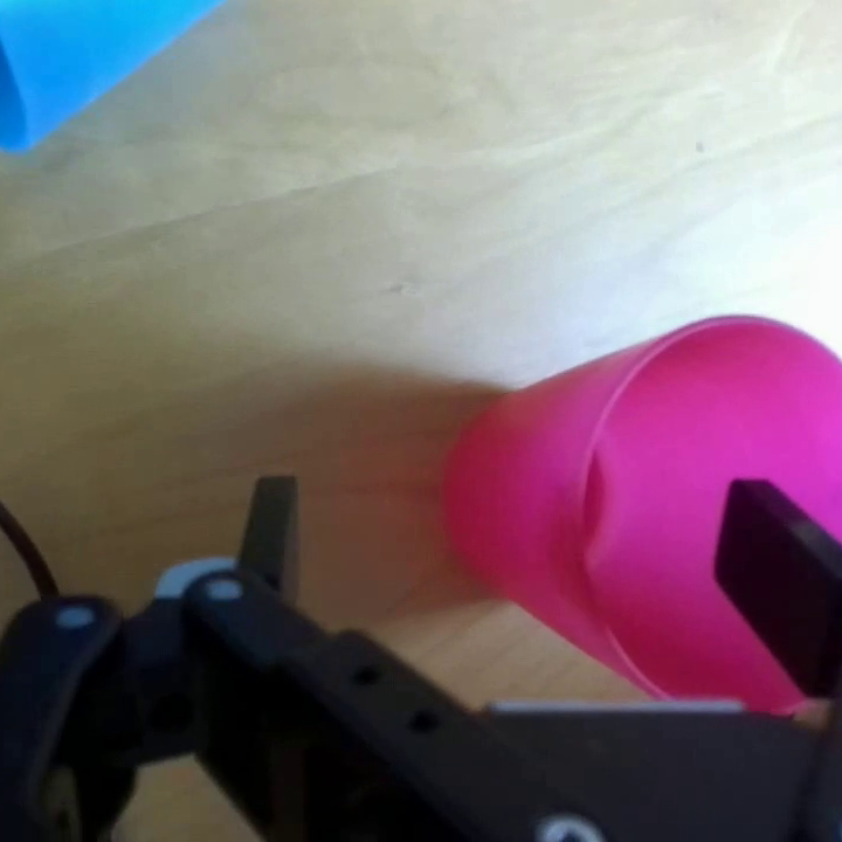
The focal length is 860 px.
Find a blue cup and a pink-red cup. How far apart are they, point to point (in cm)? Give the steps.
Blue cup: pixel (20, 60), depth ≈ 14.8 cm
Pink-red cup: pixel (545, 481), depth ≈ 17.1 cm
Offset in the image plane ≈ 12.1 cm
Depth offset = 17.1 − 14.8 = 2.3 cm
Total distance = √(offset in the image plane² + depth offset²) = √(12.1² + 2.3²) = 12.3 cm
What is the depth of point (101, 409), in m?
0.209
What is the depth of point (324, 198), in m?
0.227
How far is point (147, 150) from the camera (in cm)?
21.3
